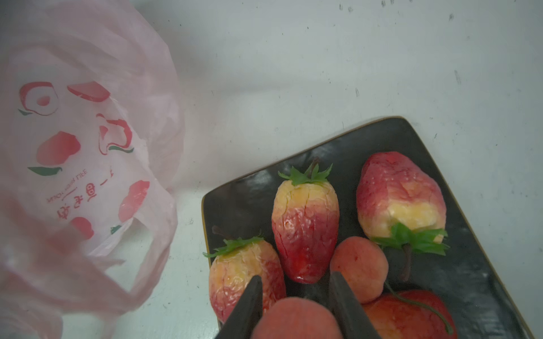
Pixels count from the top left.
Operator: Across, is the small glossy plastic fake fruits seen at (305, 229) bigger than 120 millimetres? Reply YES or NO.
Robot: NO
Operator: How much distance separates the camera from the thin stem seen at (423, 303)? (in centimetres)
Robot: 12.0 centimetres
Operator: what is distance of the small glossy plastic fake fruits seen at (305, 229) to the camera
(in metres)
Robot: 0.130 metres
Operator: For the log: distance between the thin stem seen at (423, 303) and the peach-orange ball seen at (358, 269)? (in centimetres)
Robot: 4.3 centimetres
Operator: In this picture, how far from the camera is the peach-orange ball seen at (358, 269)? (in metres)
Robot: 0.126 metres
